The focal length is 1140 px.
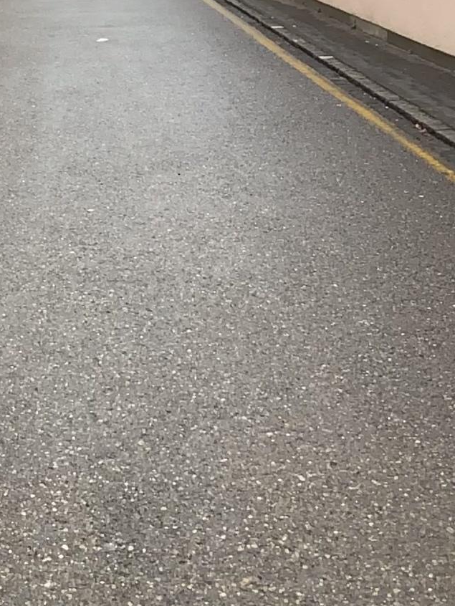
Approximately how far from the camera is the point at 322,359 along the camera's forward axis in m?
3.84

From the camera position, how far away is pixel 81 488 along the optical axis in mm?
3032

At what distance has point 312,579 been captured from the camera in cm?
269

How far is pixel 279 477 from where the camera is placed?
3.11 m

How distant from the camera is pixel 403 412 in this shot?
3.49 m

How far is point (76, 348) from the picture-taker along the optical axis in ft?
12.6

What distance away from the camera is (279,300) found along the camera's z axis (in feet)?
14.3
